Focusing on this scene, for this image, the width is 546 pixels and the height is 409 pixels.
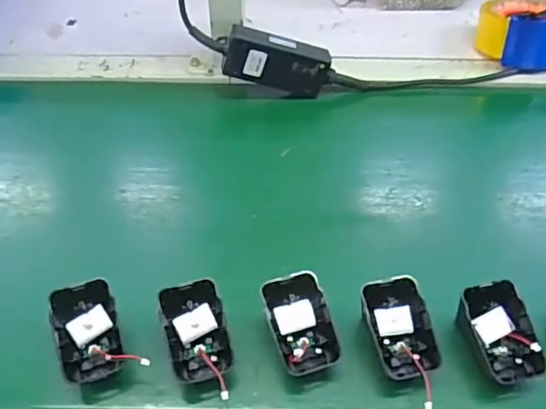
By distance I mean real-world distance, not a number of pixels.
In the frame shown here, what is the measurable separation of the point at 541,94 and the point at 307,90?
33.7cm

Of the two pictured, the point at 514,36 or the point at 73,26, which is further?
the point at 73,26

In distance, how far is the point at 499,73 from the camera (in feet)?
2.159

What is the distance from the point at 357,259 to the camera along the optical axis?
2.706 feet

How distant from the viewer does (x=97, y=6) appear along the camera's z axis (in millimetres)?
799

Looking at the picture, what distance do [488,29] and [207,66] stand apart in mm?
354

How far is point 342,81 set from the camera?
620 mm

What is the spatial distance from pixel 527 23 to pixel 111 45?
516mm

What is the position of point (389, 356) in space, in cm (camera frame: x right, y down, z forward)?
(8.3, 10.8, 38.3)

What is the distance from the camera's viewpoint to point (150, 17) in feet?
2.492

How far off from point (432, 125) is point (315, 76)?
0.736 ft

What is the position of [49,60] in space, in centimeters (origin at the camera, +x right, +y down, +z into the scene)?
(-28.3, -18.2, 68.4)

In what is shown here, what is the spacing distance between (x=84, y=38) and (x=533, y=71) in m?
0.581

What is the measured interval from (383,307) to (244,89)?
14.56 inches

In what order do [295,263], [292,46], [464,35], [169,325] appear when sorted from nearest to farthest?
[169,325]
[292,46]
[464,35]
[295,263]

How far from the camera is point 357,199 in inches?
31.67

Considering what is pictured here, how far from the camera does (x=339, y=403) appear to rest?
1.231 feet

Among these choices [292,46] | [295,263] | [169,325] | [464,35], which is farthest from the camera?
[295,263]

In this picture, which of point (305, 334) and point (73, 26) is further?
point (73, 26)

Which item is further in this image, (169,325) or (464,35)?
(464,35)

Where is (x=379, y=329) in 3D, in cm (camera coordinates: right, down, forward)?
(7.8, 9.1, 39.2)

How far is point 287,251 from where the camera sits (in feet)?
2.672

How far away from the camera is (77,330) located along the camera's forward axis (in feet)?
1.270
